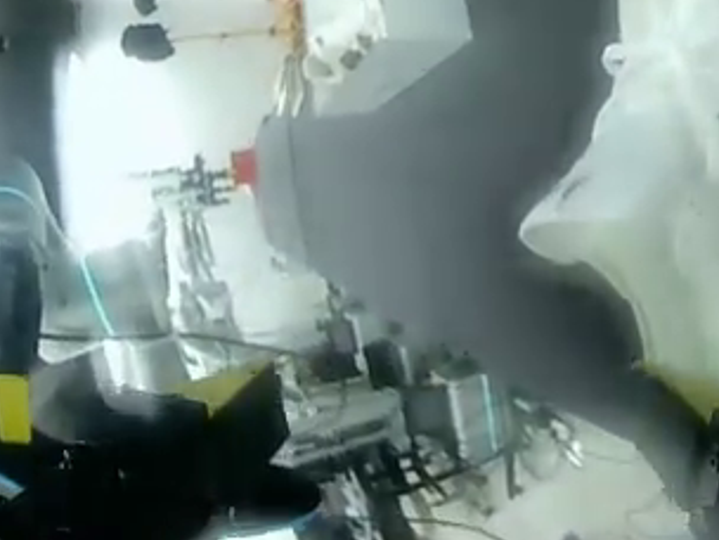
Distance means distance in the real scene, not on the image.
Question: Straight-line distance, the spot at 377,226 to the spot at 266,297?
Answer: 3.79 metres

Question: Compute the depth of the spot at 478,344 in camera coordinates.
Answer: Roughly 0.62 metres.

Question: For my depth test, please say which of the spot at 266,297 and the spot at 556,256 is the farther object.
Answer: That's the spot at 266,297.

Question: whats closer to the camera the spot at 72,39 or the spot at 377,226
Answer: The nearer one is the spot at 377,226.

Question: Tell me if the spot at 88,29 is beyond 2 metres from the camera.
Answer: yes

